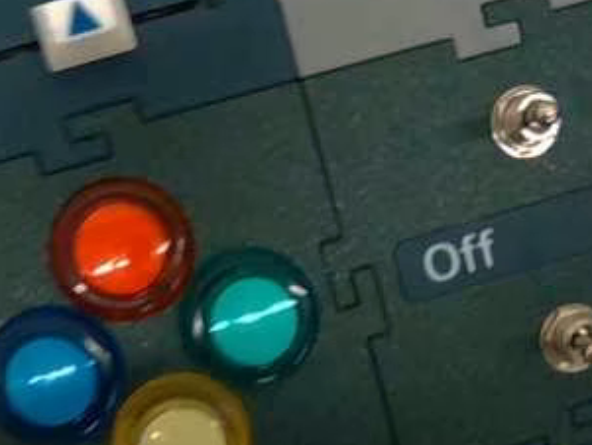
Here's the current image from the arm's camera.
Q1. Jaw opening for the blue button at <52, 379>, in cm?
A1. ~2.1 centimetres

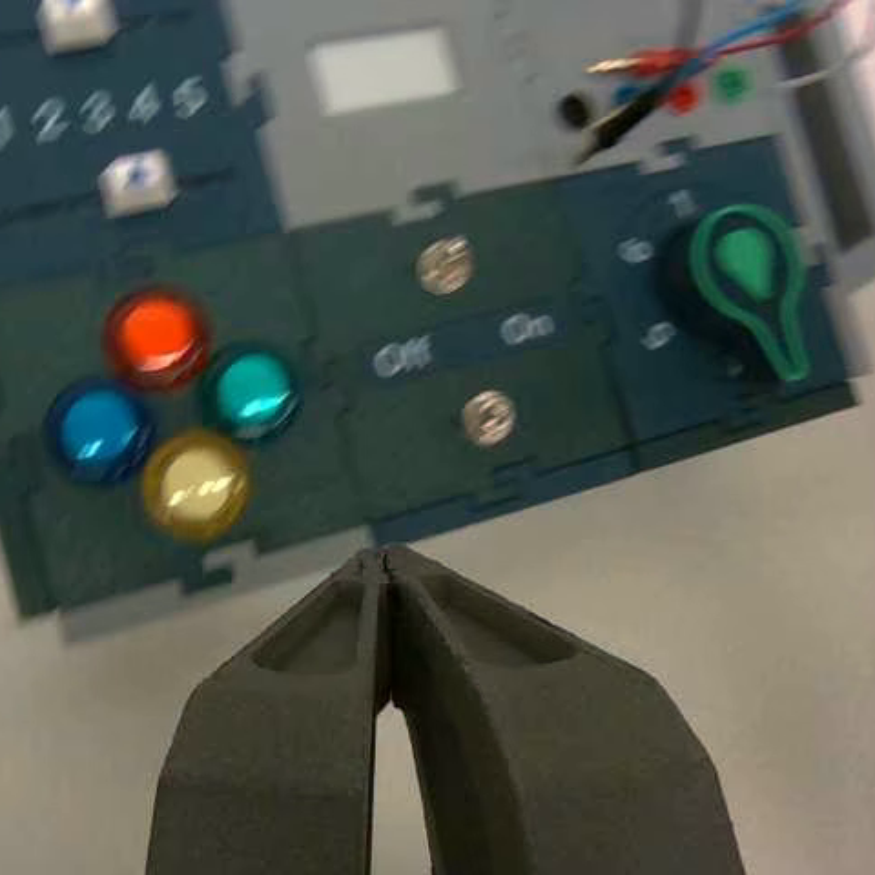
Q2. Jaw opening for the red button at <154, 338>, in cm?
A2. ~3.0 centimetres

